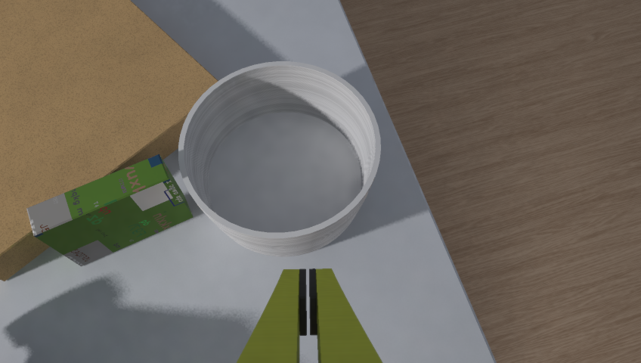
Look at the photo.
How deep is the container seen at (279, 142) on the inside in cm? 4.7 cm
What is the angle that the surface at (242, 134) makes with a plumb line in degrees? 90°
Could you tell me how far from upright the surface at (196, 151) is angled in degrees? 6°
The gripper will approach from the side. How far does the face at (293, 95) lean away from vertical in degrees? 7°
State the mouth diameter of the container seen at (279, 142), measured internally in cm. 11.5 cm
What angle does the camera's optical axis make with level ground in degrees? 65°
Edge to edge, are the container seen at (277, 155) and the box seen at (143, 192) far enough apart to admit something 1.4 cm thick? no
